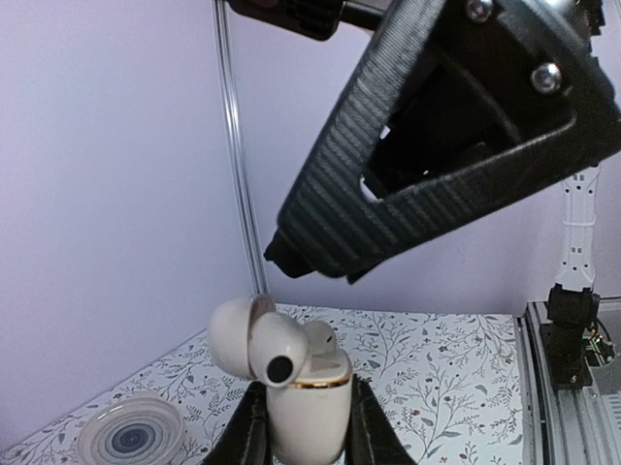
Side to side, the width of the earbud at (278, 353) is about 1.3 centimeters.
